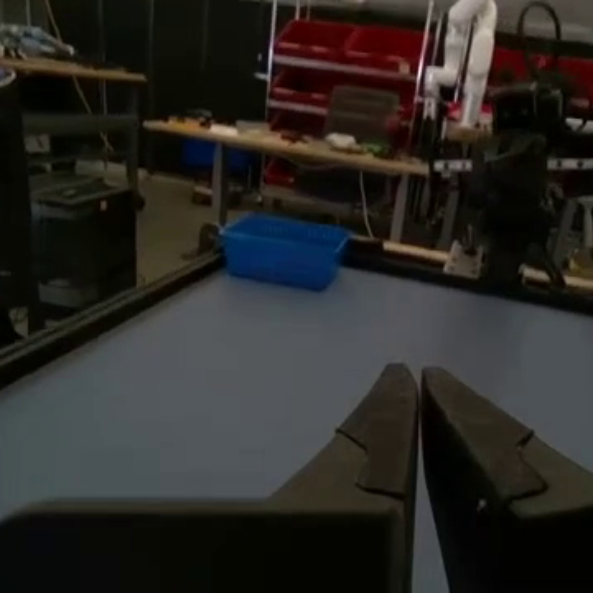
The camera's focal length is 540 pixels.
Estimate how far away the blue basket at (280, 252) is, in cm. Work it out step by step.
True size ~ 14.0 cm
Edge pixels: (225, 242), (338, 260)
Apparent size = sqrt((338 - 225)**2 + (260 - 242)**2) = 114 px
Depth = focal length * true size / apparent size = 540 * 14.0 / 114 = 66.3 cm
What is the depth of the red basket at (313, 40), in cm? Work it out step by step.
True size ~ 47.2 cm
Edge pixels: (280, 35), (345, 43)
Apparent size = sqrt((345 - 280)**2 + (43 - 35)**2) = 65 px
Depth = focal length * true size / apparent size = 540 * 47.2 / 65 = 392.1 cm
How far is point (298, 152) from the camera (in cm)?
284.9
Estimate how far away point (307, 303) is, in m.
0.625
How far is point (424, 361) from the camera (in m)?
0.526
